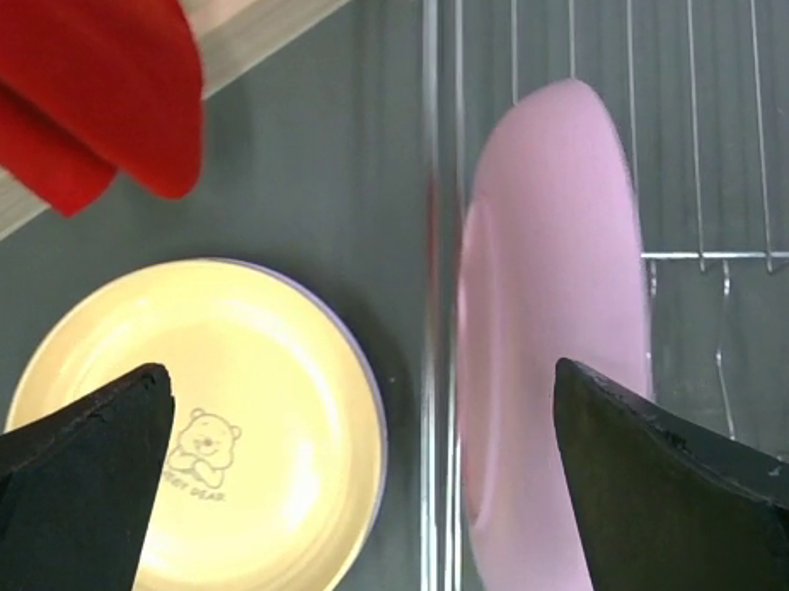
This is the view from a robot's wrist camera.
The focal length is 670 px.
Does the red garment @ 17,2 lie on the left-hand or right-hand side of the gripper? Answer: left
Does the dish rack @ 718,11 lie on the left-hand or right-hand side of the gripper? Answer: right
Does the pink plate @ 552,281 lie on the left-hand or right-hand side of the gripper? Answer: right
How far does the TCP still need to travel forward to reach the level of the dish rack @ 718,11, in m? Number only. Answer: 0.274
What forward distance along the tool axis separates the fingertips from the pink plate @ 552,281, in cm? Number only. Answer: 3.0
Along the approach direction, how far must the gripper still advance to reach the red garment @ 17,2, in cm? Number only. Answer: 10.6
